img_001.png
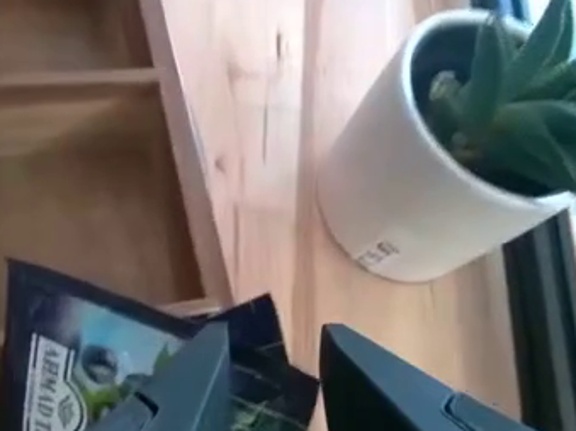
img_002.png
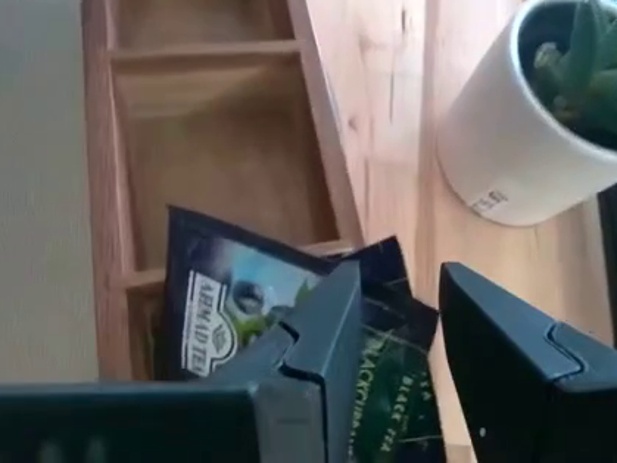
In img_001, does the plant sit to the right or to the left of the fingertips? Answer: Right.
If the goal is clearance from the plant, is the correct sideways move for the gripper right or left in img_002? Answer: Left.
